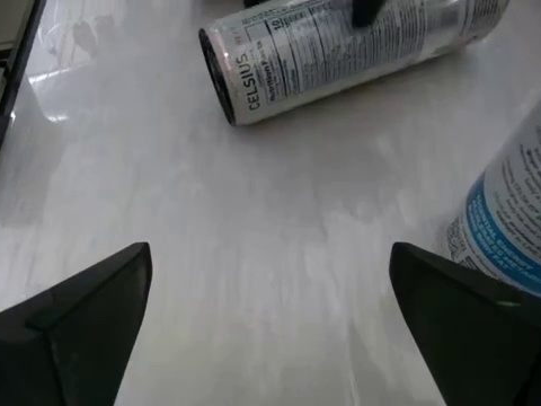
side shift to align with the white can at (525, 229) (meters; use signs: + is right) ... 0.078
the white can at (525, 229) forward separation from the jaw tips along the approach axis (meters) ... 0.007
